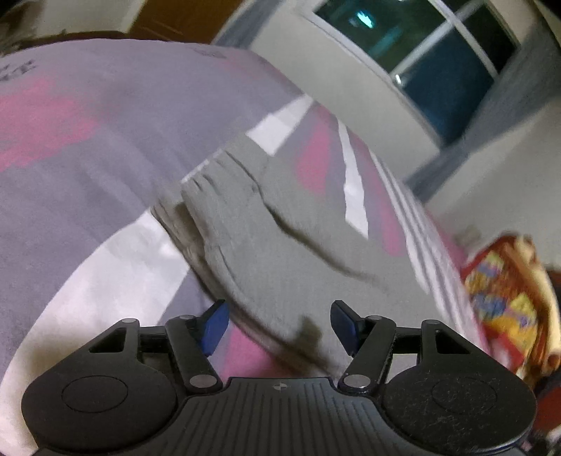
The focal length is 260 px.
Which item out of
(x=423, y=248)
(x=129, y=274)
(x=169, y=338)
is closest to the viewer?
(x=169, y=338)

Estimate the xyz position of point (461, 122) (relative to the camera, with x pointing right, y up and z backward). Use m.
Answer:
(1.528, 0.984, -1.659)

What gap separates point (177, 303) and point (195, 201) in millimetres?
65

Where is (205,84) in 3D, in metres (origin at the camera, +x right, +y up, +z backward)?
(-0.123, 0.251, -0.357)

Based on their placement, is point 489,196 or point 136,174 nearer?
point 136,174

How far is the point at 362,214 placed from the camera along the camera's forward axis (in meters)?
0.411

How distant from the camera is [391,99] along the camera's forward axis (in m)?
1.676

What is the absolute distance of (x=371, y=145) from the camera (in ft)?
6.199

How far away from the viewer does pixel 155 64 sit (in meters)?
0.296

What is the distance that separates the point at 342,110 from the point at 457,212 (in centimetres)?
135.5

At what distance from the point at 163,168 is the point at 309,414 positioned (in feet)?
0.678

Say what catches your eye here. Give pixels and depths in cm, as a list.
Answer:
- striped bed cover (87, 158): 14.8 cm

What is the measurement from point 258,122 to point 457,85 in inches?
84.43

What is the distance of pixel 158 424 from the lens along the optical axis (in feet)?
0.134

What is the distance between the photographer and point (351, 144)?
2.596 feet

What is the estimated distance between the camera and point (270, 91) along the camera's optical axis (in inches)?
22.79

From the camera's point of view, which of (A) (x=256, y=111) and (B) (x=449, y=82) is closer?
(A) (x=256, y=111)

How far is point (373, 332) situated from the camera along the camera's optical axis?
8.8cm
